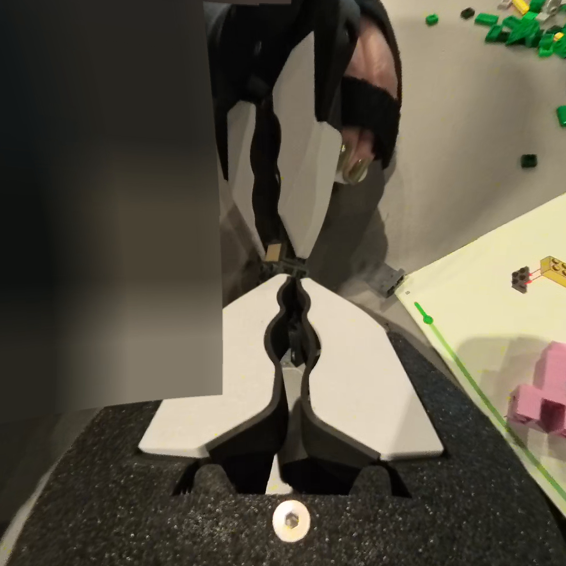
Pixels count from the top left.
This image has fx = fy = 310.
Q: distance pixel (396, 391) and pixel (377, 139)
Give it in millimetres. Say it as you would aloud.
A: One hundred twenty-seven millimetres.
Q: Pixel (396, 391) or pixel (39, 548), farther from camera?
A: Pixel (396, 391).
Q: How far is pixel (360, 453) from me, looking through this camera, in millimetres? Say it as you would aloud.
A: Sixty-two millimetres.
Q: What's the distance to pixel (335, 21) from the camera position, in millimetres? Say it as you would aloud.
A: One hundred twenty-nine millimetres.
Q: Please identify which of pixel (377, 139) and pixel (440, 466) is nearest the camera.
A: Pixel (440, 466).
